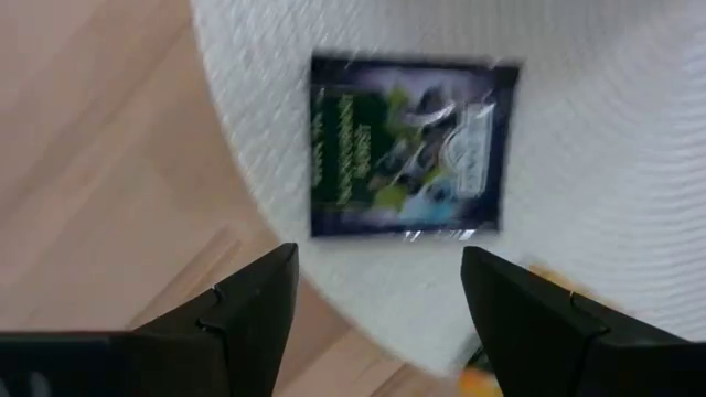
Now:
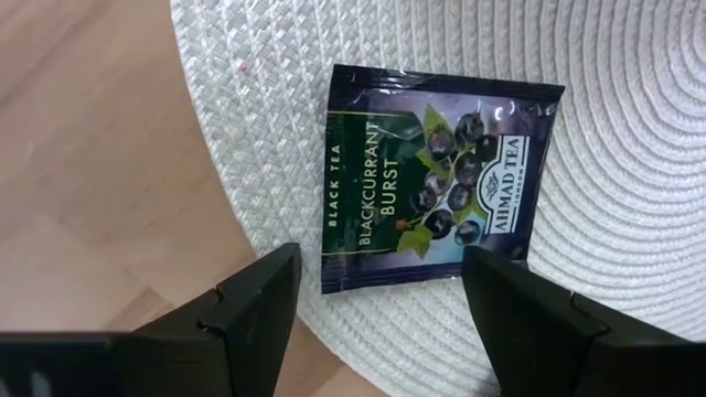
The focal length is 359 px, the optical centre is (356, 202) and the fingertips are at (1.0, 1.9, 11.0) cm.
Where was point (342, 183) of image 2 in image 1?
[324, 149]
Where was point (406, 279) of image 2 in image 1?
[384, 229]
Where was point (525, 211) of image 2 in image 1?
[494, 172]
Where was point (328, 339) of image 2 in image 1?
[321, 284]
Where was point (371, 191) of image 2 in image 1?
[348, 154]
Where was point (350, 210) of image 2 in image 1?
[332, 171]
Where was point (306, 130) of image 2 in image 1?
[296, 103]
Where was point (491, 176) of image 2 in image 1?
[456, 143]
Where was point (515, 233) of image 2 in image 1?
[485, 193]
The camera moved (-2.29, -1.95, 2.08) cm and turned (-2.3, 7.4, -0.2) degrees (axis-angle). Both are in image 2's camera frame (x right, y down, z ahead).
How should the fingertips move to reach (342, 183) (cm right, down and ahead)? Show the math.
Same point in image 1: (324, 149)
Lens distortion: small
With the camera's turn undone = (324, 149) rotated by (2.3, -7.4, 0.2) degrees = (276, 133)
Parallax in x = 276 - 342 = -66 px
Pixels from centre = 276 - 356 = -80 px
Depth = (focal length * move right - pixels from centre * move ahead) / parallax = (359 * (-2.29) - (-80) * 2.08) / (-66) = (-822.11 - (-166.4)) / (-66) = -655.71 / (-66) = 9.9 cm
Right of the camera = (x - centre x) * depth / focal length = (342 - 356) * 9.9 / 359 = -0.4 cm
Down from the camera = (y - centre y) * depth / focal length = (183 - 202) * 9.9 / 359 = -0.5 cm
Offset = (right, down, depth) - fingertips = (-0.4, -0.5, 9.9) - (1.0, 1.9, 11.0) = (-1.4, -2.4, -1.1) cm
Between the fingers? no
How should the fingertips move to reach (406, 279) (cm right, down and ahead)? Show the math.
Same point in image 1: (384, 229)
Lens distortion: small
With the camera's turn undone = (384, 229) rotated by (2.3, -7.4, 0.2) degrees = (337, 215)
Parallax in x = 337 - 406 = -69 px
Pixels from centre = 337 - 356 = -19 px
Depth = (focal length * move right - pixels from centre * move ahead) / parallax = (359 * (-2.29) - (-19) * 2.08) / (-69) = (-822.11 - (-39.52)) / (-69) = -782.59 / (-69) = 11.3 cm
Right of the camera = (x - centre x) * depth / focal length = (406 - 356) * 11.3 / 359 = 1.6 cm
Down from the camera = (y - centre y) * depth / focal length = (279 - 202) * 11.3 / 359 = 2.4 cm
Offset = (right, down, depth) - fingertips = (1.6, 2.4, 11.3) - (1.0, 1.9, 11.0) = (0.6, 0.5, 0.3) cm
Between the fingers? yes
